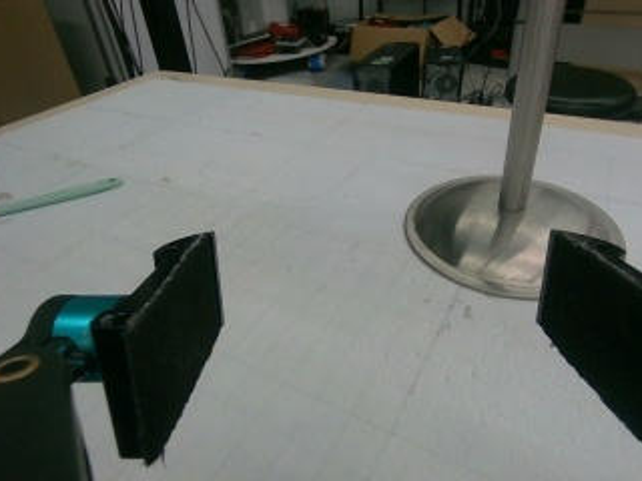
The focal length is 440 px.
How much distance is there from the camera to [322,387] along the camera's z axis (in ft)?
0.719

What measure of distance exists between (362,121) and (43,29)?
6.230 feet

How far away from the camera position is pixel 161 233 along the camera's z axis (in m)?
0.346

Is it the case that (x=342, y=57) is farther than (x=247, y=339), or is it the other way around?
(x=342, y=57)

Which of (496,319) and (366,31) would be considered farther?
(366,31)

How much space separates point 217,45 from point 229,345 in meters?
2.721

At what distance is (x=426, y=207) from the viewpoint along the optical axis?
0.334 meters

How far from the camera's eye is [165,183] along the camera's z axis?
1.356 ft

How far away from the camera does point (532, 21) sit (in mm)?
233

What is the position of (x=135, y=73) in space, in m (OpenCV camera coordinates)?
(-0.575, -0.521, 1.368)

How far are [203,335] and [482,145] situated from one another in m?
0.396

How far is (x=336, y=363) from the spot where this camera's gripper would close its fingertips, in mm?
132

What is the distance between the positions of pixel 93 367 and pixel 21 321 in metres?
0.259

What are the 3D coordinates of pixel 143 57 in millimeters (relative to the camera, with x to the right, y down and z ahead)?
(-616, -639, 1529)

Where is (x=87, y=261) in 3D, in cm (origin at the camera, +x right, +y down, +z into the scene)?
(-17.1, 1.6, 32.4)

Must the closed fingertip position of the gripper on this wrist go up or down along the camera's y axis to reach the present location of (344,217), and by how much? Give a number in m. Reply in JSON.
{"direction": "up", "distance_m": 0.024}

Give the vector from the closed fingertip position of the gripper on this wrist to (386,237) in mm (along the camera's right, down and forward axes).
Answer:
(35, -8, 203)

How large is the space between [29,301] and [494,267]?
304mm

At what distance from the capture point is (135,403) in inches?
2.62

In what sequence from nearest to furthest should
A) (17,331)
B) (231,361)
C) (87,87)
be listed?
(231,361)
(17,331)
(87,87)

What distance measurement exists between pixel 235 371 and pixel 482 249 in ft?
0.564

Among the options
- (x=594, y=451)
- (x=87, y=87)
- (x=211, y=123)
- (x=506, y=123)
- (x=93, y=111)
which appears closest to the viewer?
(x=594, y=451)

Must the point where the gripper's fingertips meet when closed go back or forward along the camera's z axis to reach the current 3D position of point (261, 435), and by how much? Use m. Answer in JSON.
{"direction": "forward", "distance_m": 0.090}

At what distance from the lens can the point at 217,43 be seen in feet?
8.559

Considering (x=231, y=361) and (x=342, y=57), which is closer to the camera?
(x=231, y=361)

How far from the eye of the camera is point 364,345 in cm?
23.8

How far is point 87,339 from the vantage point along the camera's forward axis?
0.072 m
